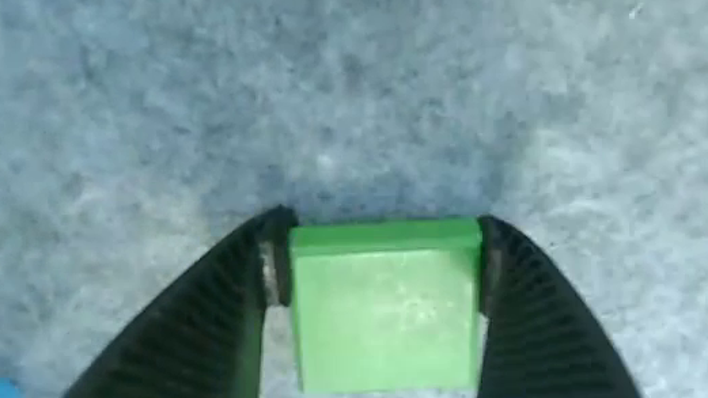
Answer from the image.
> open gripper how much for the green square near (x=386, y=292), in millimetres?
33 millimetres
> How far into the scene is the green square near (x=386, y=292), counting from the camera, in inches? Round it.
4 inches
